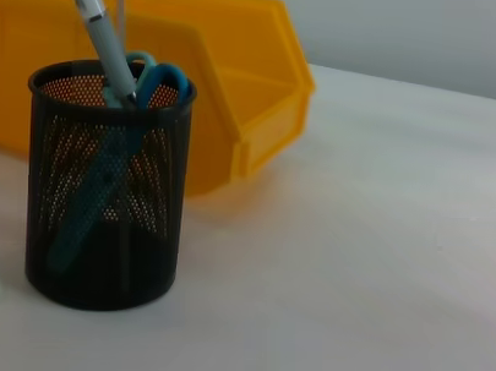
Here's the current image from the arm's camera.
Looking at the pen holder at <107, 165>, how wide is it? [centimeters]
Roughly 7.6 cm.
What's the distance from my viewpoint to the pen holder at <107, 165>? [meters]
Approximately 0.340 m.
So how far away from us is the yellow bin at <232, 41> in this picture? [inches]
22.1 in from the camera.
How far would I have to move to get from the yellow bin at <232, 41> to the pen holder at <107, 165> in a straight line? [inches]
It's about 9.7 in.
